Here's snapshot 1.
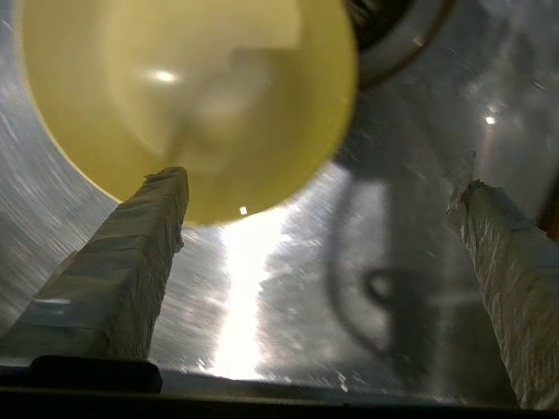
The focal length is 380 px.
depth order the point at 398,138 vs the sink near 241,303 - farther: the sink near 241,303
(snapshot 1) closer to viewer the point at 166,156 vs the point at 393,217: the point at 166,156
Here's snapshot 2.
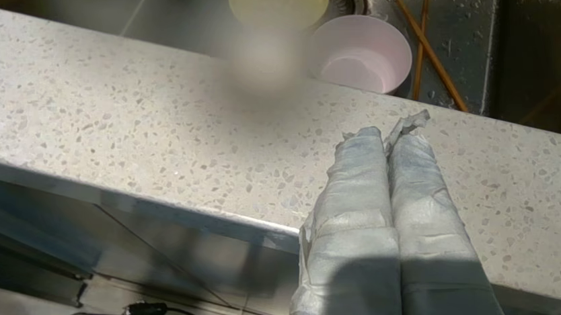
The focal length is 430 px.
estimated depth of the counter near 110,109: 10.6 inches
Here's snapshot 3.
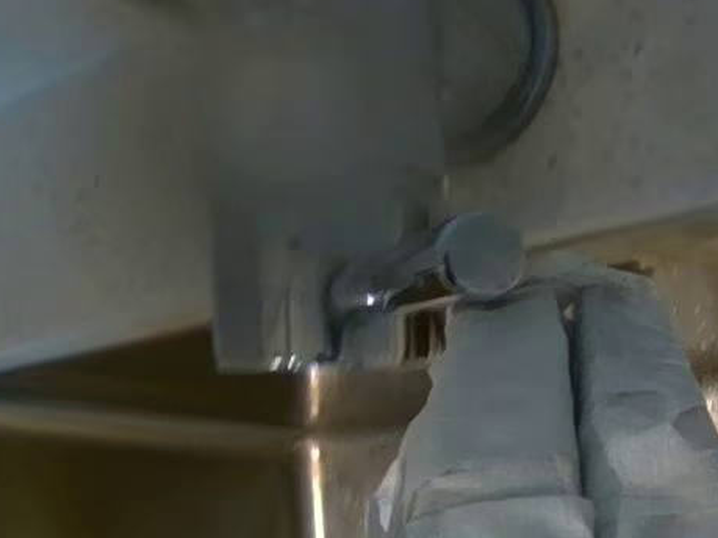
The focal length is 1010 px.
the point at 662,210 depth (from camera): 8.8 inches
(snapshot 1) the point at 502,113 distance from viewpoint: 6.9 inches
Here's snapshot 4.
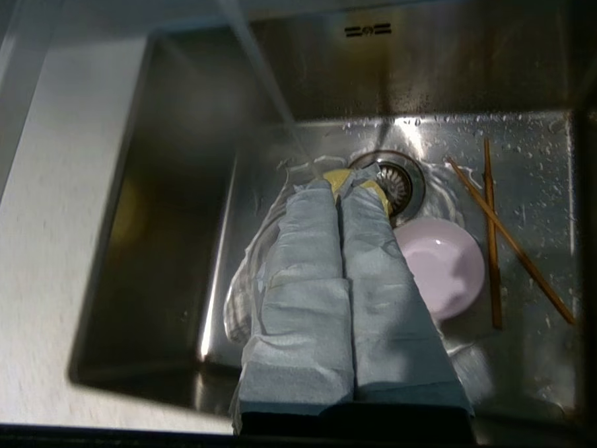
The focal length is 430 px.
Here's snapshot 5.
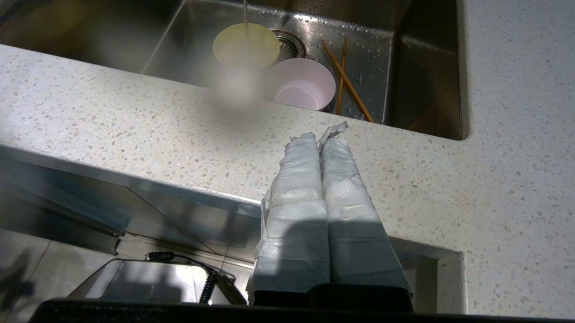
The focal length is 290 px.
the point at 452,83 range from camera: 12.2 inches
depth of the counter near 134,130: 9.8 inches
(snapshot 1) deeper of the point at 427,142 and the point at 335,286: the point at 335,286
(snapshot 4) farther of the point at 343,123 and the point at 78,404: the point at 343,123
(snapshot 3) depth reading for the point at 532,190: 9.5 inches
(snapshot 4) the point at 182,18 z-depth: 19.5 inches
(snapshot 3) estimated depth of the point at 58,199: 13.6 inches
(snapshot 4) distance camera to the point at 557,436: 16.7 inches
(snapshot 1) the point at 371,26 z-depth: 6.4 inches
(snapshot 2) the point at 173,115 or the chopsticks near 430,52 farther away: the chopsticks near 430,52
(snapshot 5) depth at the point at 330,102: 20.8 inches
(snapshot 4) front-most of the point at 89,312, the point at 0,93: the point at 89,312
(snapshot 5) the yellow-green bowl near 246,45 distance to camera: 21.2 inches
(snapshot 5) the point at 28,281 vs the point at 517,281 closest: the point at 517,281
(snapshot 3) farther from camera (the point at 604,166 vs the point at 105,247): the point at 105,247
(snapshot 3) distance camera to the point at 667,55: 8.8 inches
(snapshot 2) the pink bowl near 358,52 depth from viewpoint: 21.2 inches
